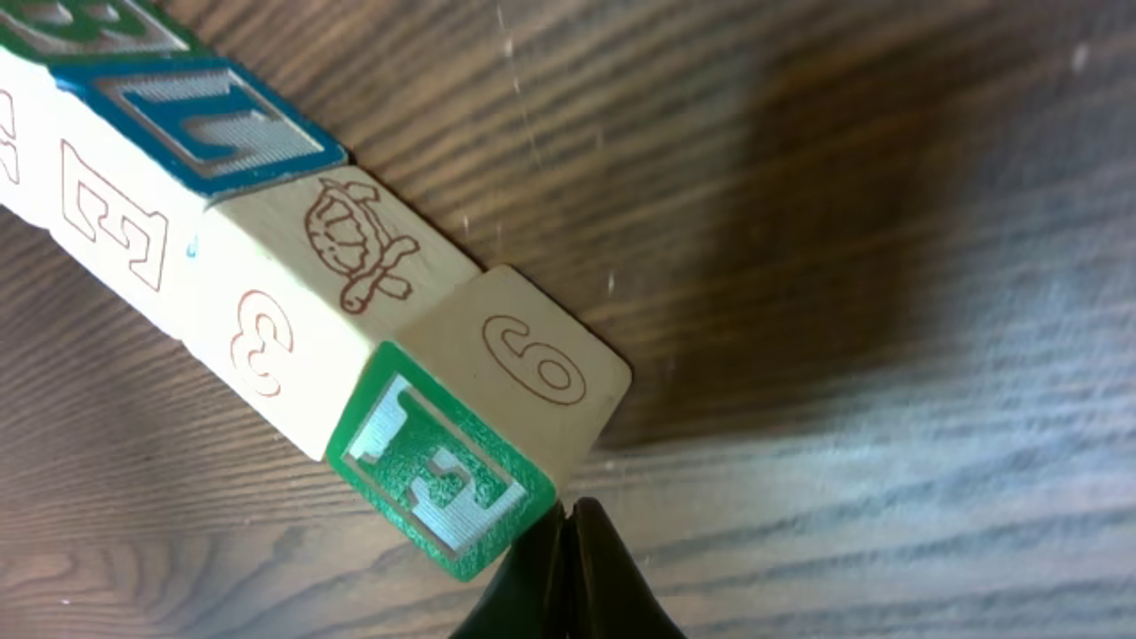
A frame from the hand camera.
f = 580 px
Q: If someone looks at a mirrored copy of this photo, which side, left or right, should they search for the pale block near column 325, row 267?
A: Right.
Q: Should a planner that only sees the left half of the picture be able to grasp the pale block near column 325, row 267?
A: Yes.
